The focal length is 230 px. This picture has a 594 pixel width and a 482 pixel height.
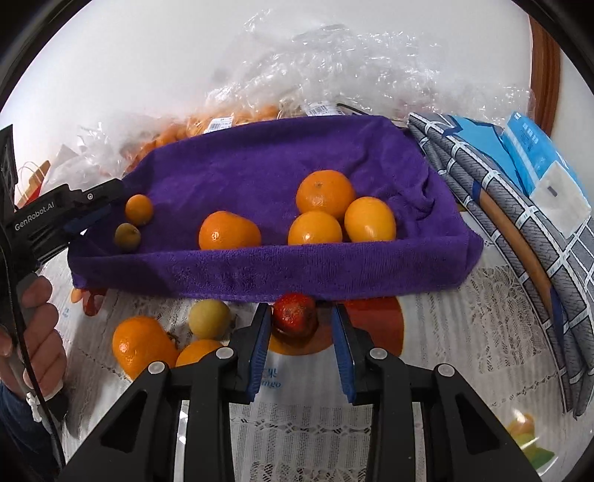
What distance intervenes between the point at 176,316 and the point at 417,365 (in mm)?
153

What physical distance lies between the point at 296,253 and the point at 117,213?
0.229 metres

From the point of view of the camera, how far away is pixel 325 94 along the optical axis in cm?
27.5

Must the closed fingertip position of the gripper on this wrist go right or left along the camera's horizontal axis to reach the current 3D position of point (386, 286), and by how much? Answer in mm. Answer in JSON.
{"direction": "right", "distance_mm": 47}

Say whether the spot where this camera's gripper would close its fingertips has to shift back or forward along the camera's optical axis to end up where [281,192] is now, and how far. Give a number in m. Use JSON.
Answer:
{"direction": "forward", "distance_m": 0.069}

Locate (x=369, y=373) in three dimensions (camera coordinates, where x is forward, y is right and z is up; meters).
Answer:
(0.064, 0.022, -0.039)

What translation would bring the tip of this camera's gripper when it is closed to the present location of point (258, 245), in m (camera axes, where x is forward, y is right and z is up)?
(0.009, -0.027, 0.041)

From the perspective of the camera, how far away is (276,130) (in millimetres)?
249

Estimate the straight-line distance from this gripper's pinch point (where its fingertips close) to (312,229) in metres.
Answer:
0.050

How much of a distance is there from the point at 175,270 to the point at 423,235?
164mm

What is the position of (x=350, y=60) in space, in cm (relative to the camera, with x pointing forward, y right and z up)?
(26.2, 7.8, 30.4)

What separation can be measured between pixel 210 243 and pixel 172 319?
62 mm

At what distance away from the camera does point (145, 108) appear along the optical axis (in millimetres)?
348

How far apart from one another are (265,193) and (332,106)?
0.581 ft

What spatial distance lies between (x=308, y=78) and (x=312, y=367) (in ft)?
1.240

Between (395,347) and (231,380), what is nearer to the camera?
(231,380)

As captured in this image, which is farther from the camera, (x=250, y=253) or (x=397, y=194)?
(x=397, y=194)

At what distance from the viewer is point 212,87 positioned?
32.6 centimetres

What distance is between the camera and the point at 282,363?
0.113 metres

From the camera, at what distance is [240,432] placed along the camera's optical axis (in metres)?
0.089

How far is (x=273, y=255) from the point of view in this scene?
114mm

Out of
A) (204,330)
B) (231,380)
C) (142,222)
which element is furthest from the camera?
(142,222)

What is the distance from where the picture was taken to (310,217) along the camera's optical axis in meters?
0.135

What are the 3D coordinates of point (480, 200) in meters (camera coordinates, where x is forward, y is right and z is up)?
(0.143, 0.148, 0.043)

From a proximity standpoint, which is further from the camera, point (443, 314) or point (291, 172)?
point (291, 172)

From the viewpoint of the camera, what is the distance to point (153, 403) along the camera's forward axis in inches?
1.73

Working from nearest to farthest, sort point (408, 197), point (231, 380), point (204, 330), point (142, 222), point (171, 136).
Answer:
point (231, 380) < point (204, 330) < point (408, 197) < point (142, 222) < point (171, 136)
